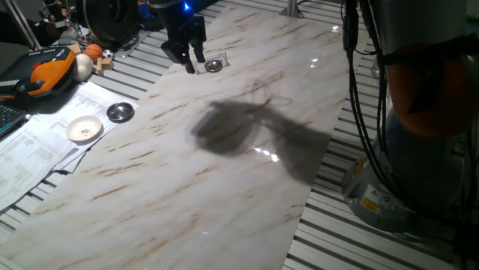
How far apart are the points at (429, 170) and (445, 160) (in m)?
0.038
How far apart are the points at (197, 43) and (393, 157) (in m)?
0.501
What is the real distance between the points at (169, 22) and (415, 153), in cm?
56.0
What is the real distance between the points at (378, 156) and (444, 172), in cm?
12.6
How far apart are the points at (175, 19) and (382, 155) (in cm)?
50.7
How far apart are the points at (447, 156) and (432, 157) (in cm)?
3.4
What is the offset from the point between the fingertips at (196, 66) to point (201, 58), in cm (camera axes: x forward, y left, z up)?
0.6, -1.2, 2.0
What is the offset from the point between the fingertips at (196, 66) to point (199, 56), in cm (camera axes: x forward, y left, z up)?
0.5, -0.7, 2.5
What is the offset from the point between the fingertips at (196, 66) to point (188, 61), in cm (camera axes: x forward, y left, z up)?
-4.3, 1.2, 0.2
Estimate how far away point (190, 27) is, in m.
0.775
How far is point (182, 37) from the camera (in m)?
0.767
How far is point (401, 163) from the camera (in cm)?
66.2
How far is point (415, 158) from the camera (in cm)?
65.5
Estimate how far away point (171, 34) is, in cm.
75.6
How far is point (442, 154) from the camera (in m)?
0.653
